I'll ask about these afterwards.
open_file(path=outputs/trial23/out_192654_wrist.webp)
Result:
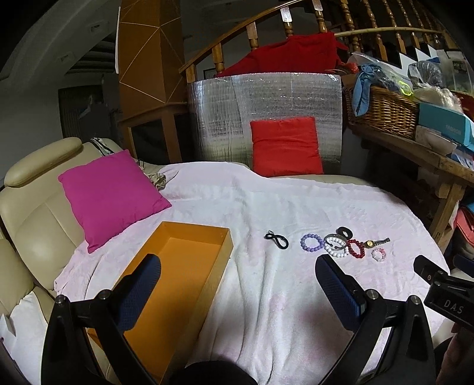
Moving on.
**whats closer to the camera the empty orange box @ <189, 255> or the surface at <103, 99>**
the empty orange box @ <189, 255>

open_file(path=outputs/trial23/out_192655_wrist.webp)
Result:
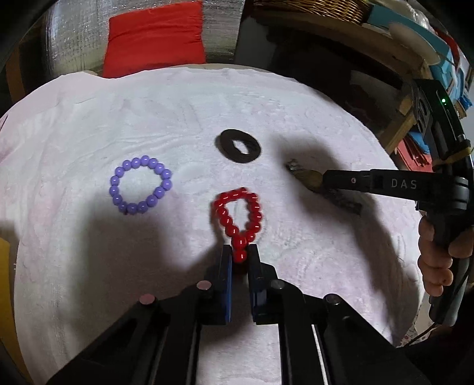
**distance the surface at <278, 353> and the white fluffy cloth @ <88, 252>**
6.4 inches

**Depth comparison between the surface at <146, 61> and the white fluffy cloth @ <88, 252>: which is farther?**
the surface at <146, 61>

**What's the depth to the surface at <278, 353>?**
3.7 inches

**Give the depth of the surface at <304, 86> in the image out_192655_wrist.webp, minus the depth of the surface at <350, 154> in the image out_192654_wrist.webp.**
-25.8 inches

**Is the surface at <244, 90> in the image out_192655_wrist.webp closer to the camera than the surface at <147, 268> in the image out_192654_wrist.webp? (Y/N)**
N

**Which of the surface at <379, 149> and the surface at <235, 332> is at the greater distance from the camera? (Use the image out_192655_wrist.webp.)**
the surface at <379, 149>

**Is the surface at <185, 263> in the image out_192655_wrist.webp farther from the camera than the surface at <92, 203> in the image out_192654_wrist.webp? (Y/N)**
N

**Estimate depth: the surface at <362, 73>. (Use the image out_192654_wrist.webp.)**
20.5 inches

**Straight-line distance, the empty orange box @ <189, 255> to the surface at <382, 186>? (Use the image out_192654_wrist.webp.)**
48.3 inches

